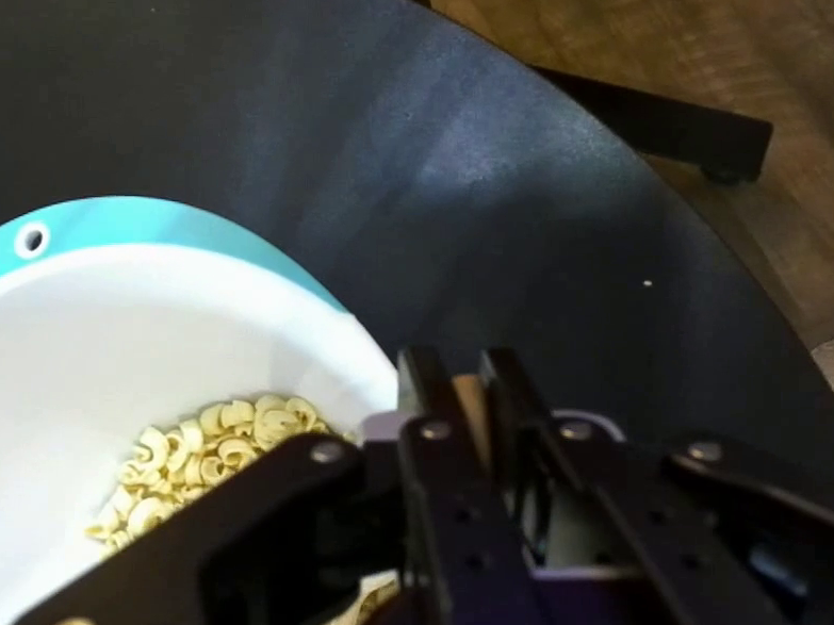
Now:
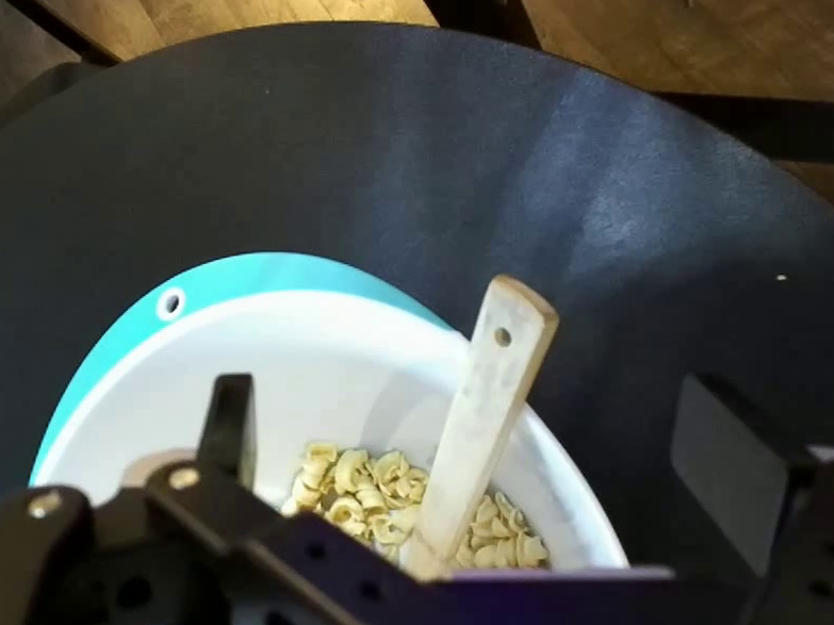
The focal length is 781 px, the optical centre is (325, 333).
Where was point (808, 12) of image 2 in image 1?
[673, 10]
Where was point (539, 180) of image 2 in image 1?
[431, 153]
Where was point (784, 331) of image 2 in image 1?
[643, 334]
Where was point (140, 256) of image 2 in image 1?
out of view
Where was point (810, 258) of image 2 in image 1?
[674, 266]
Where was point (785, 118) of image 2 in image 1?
[640, 110]
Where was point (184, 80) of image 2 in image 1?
out of view
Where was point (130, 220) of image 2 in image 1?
out of view
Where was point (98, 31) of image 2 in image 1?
out of view
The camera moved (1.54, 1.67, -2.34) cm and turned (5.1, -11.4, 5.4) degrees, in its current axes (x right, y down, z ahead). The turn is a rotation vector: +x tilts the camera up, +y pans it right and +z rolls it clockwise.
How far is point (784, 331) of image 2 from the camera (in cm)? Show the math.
Same point in image 1: (643, 334)
Lens distortion: small
Corrected for the turn = (643, 334) rotated by (-5.1, 11.4, -5.4) degrees = (846, 367)
Shift in x = 846 - 784 = 62 px
Pixels from centre = 846 - 325 = 521 px
Depth = (focal length * move right - pixels from centre * move ahead) / shift = (781 * 1.54 - 521 * (-2.34)) / 62 = (1202.74 - (-1219.14)) / 62 = 2421.88 / 62 = 39.1 cm
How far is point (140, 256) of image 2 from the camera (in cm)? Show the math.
Same point in image 1: out of view, so can't triangulate
Estimated depth: about 58.8 cm
